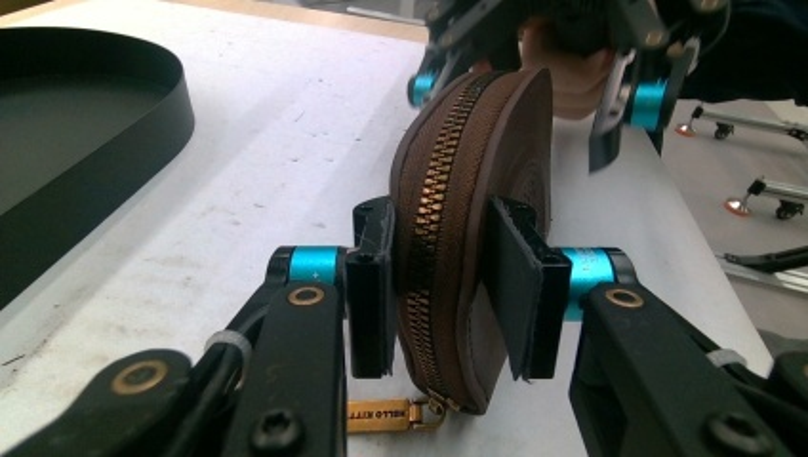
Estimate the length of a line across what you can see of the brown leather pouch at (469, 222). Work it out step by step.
Physical size ≈ 8.6 cm
Endpoints: (464, 410), (473, 73)
Size in the image = √((473 − 464)² + (410 − 73)²) = 337 px
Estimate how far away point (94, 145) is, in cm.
21.8
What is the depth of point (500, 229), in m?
0.085
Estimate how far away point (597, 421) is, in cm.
7.0
